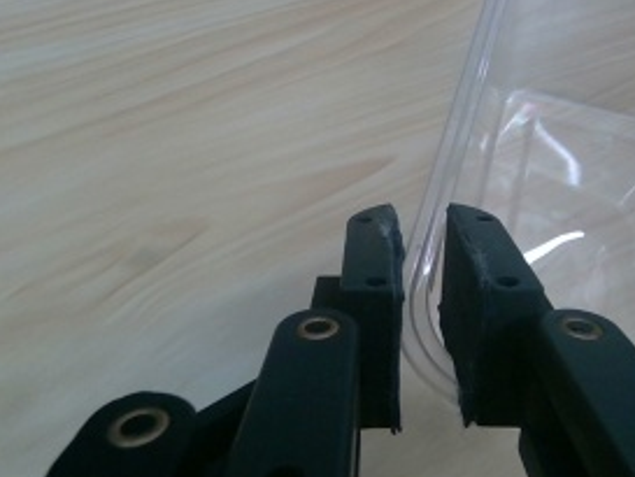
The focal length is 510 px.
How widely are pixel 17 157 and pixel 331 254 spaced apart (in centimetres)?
12.5

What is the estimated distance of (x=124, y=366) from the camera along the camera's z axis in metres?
0.155

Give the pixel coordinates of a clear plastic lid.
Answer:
(598, 173)

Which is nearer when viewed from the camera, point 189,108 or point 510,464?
point 510,464

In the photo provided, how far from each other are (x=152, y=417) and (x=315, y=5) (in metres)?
0.224

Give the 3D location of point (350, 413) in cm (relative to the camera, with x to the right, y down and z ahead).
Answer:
(0.4, 2.0, 5.9)

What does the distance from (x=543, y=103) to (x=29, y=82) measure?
0.703ft

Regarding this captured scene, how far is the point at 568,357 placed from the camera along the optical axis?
0.208 feet

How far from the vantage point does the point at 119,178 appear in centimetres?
19.2

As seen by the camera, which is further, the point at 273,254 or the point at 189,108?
the point at 189,108

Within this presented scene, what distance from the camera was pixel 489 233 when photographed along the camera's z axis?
0.310ft

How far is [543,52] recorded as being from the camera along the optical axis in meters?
0.220

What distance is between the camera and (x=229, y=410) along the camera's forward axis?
70mm

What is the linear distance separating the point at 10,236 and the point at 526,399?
173 mm

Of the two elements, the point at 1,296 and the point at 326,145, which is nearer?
the point at 1,296

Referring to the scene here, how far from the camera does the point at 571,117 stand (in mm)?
198

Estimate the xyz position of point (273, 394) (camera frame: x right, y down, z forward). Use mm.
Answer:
(-5, 19, 62)

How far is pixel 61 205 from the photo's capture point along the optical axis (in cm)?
18.7
